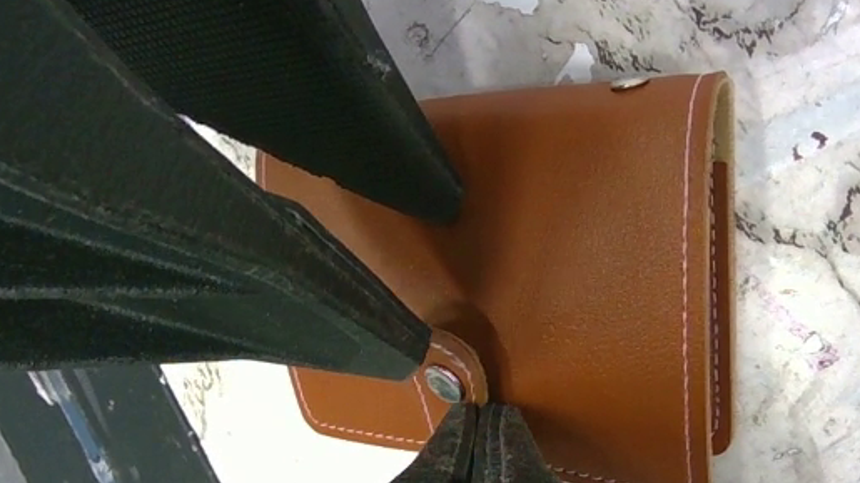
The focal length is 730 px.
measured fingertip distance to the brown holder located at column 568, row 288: 3.3 cm
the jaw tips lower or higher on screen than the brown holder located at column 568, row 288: lower
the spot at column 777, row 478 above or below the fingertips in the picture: below
